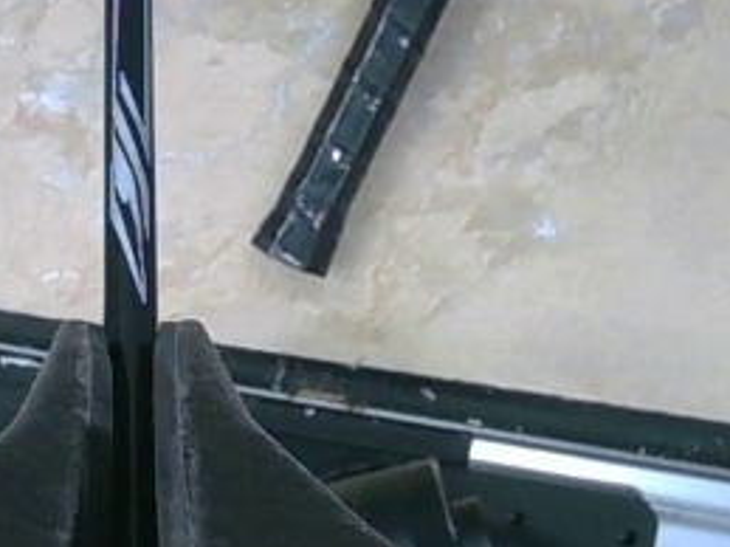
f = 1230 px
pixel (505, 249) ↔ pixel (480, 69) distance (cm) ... 7
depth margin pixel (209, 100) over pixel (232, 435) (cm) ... 36
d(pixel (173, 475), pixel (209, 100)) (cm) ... 38
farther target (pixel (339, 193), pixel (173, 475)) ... pixel (339, 193)
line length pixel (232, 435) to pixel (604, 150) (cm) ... 38
